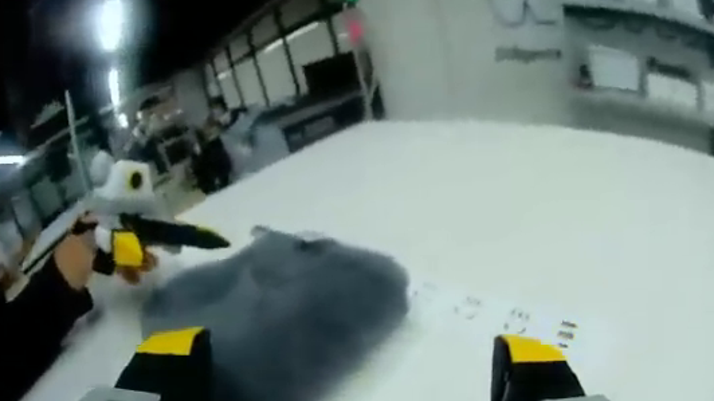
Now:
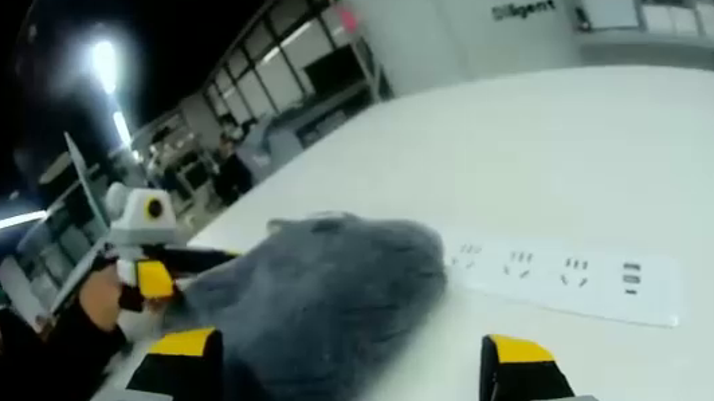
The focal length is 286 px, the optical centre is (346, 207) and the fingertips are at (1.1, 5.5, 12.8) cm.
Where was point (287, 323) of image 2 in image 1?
[269, 330]
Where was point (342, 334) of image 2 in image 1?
[315, 345]
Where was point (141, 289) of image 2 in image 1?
[115, 255]
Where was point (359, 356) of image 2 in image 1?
[327, 366]
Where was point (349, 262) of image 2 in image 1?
[327, 283]
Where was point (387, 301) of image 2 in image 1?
[355, 322]
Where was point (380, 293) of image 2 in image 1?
[351, 315]
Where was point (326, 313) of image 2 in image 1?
[303, 325]
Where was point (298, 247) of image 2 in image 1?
[281, 260]
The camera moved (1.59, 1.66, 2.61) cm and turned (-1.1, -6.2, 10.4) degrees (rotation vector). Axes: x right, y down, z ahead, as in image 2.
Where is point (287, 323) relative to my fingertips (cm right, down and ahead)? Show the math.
Same point in image 1: (269, 330)
Lens distortion: small
With the camera's turn undone = (269, 330) rotated by (1.1, 6.2, -10.4) degrees = (324, 330)
Disparity in x = 324 - 287 = 37 px
Pixels from centre = 324 - 346 = -22 px
Depth = (focal length * move right - pixels from centre * move ahead) / disparity = (286 * 1.59 - (-22) * 2.61) / 37 = (454.74 - (-57.42)) / 37 = 512.16 / 37 = 13.8 cm
Right of the camera ~ -3.0 cm
Down from the camera ~ 6.1 cm
Offset = (right, down, depth) - fingertips = (-3.0, 6.1, 13.8) - (1.1, 5.5, 12.8) = (-4.1, 0.6, 1.0) cm
Would the fingertips close on that exact spot? maybe
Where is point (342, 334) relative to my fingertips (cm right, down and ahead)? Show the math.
Same point in image 1: (315, 345)
Lens distortion: small
With the camera's turn undone = (315, 345) rotated by (1.1, 6.2, -10.4) degrees = (371, 339)
Disparity in x = 371 - 342 = 29 px
Pixels from centre = 371 - 346 = 25 px
Depth = (focal length * move right - pixels from centre * move ahead) / disparity = (286 * 1.59 - 25 * 2.61) / 29 = (454.74 - 65.25) / 29 = 389.49 / 29 = 13.4 cm
Right of the camera ~ -0.2 cm
Down from the camera ~ 6.4 cm
Offset = (right, down, depth) - fingertips = (-0.2, 6.4, 13.4) - (1.1, 5.5, 12.8) = (-1.3, 0.9, 0.6) cm
Would the fingertips close on that exact spot? maybe
